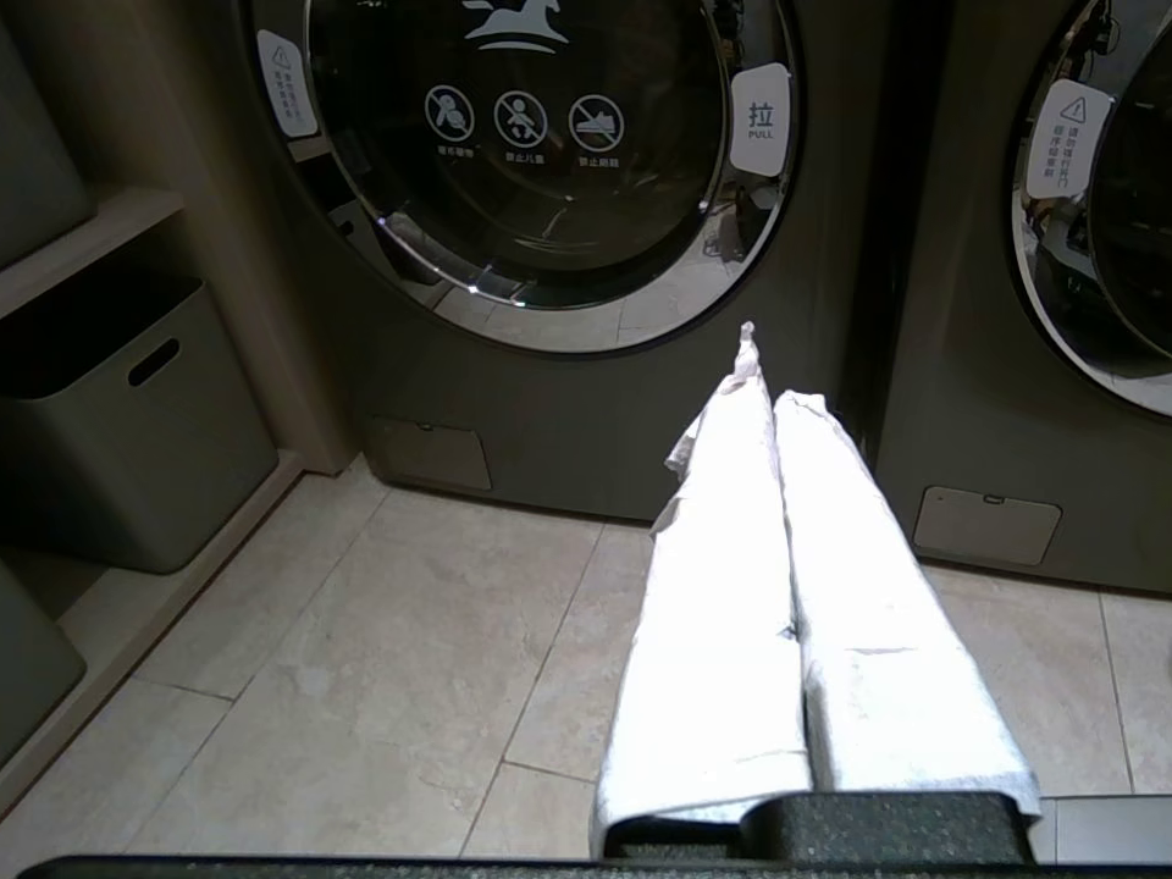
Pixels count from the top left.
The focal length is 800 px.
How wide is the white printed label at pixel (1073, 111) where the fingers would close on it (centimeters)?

5.6 cm

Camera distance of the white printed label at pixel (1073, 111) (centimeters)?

67.2 cm

